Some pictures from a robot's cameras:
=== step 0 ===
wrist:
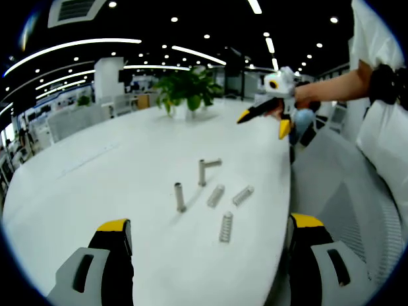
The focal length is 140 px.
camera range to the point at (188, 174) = 32.5 centimeters
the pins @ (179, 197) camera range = 21.2 centimeters
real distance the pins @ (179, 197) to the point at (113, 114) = 320.2 centimeters
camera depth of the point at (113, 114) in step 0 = 255.7 centimeters
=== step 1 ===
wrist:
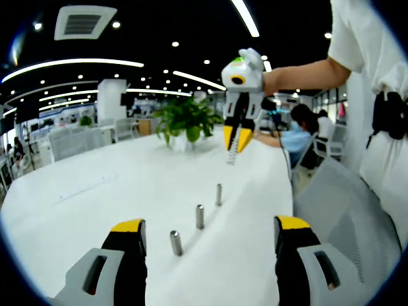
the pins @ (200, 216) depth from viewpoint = 24.3 centimeters
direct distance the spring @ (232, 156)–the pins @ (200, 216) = 13.2 centimeters
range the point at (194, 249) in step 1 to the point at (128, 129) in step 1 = 329.3 centimeters
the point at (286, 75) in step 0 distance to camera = 26.7 centimeters
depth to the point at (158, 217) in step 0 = 21.0 centimeters
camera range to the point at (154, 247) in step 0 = 16.0 centimeters
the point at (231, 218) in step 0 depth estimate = 21.3 centimeters
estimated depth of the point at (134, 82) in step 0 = 470.6 centimeters
